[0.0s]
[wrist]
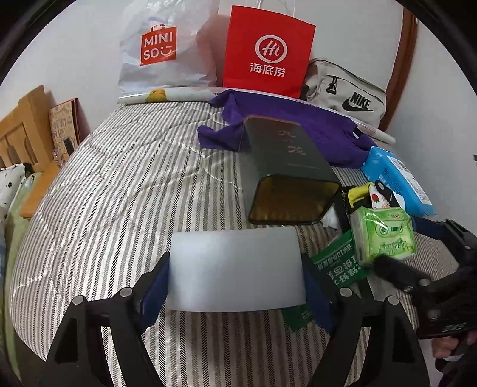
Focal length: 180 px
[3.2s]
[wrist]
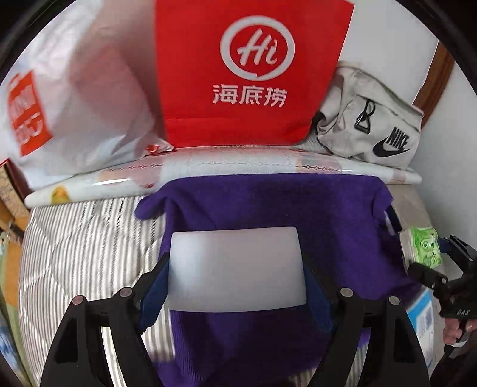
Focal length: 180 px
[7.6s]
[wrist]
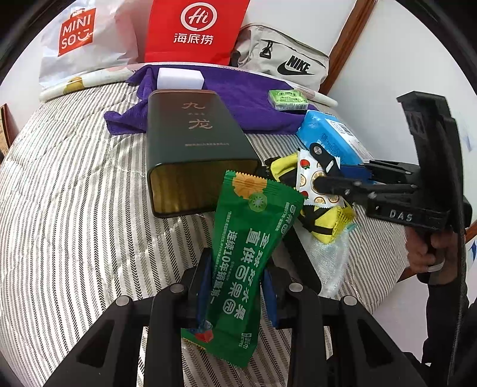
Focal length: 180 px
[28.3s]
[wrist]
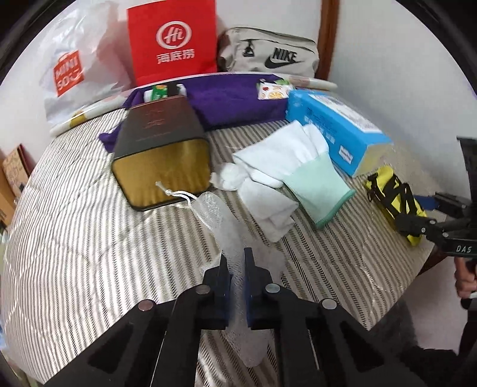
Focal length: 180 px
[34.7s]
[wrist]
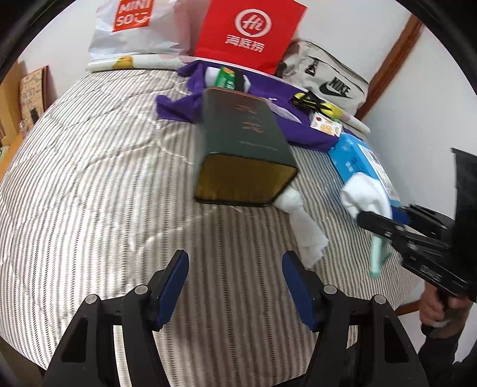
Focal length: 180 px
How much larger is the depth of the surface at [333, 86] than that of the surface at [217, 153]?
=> From the viewpoint, the surface at [333, 86] is farther than the surface at [217, 153] by approximately 28.6 centimetres.
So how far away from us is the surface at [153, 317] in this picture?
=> From where the picture was taken, the surface at [153, 317] is about 6.1 centimetres away.
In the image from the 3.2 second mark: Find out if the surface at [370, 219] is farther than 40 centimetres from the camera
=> No
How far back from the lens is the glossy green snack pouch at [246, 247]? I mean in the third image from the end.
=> In camera coordinates, the glossy green snack pouch at [246, 247] has a depth of 9.9 centimetres.
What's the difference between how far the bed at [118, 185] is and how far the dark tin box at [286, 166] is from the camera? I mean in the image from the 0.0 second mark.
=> The difference in camera distance, the bed at [118, 185] minus the dark tin box at [286, 166], is 5.0 centimetres.
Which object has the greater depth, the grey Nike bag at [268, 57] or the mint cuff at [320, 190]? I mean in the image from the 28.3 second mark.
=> As for the grey Nike bag at [268, 57] and the mint cuff at [320, 190], the farther away is the grey Nike bag.
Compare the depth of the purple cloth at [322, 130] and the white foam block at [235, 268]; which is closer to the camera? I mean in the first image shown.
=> Of the two, the purple cloth at [322, 130] and the white foam block at [235, 268], the one nearest the camera is the white foam block.
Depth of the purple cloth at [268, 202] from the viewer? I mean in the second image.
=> The scene depth at the purple cloth at [268, 202] is 21.2 centimetres.
